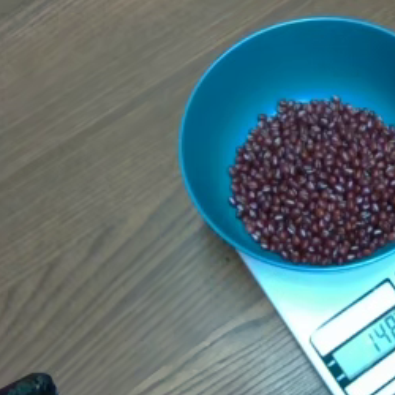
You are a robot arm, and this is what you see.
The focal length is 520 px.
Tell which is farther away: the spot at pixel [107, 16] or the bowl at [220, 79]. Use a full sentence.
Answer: Between the spot at pixel [107, 16] and the bowl at [220, 79], the greater distance from the camera belongs to the spot at pixel [107, 16].
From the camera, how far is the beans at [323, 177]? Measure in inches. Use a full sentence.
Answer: Seen from the camera, the beans at [323, 177] lies at a depth of 13.0in.
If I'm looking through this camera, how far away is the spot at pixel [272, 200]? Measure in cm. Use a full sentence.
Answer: The spot at pixel [272, 200] has a depth from the camera of 33.7cm.
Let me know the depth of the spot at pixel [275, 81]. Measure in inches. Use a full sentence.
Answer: Seen from the camera, the spot at pixel [275, 81] lies at a depth of 14.1in.
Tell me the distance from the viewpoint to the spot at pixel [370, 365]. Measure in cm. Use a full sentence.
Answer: In this image, the depth of the spot at pixel [370, 365] is roughly 31.3cm.
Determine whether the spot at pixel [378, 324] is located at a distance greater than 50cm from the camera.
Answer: no
